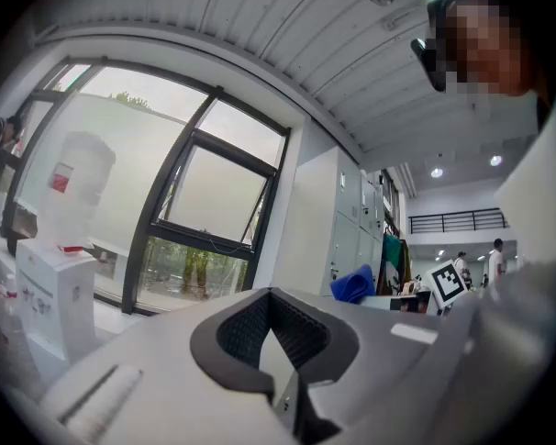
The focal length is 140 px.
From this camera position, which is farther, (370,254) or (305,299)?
(370,254)

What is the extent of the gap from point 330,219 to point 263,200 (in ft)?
2.466

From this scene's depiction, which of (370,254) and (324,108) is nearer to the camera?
(370,254)

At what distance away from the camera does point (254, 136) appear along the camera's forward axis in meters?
1.398

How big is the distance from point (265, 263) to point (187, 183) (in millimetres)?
985

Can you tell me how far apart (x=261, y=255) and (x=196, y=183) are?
87.7 cm

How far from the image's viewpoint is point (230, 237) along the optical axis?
1.341 meters

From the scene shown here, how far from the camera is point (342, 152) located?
0.849m

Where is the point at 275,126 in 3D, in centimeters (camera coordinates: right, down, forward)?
(-1.8, -120.5, 153.1)

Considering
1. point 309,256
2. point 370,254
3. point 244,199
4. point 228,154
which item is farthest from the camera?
point 244,199

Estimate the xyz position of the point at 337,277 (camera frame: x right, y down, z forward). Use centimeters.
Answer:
(31.8, 29.3, 68.5)

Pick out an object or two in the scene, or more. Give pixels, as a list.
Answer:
- window [214,192]

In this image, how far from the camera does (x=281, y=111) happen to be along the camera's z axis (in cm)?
135.1

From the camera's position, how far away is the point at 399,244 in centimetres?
160.9

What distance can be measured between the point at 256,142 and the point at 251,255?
120.4cm

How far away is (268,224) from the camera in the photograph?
125.6 cm

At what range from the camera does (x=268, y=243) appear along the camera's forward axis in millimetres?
1153

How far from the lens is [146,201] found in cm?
70.9
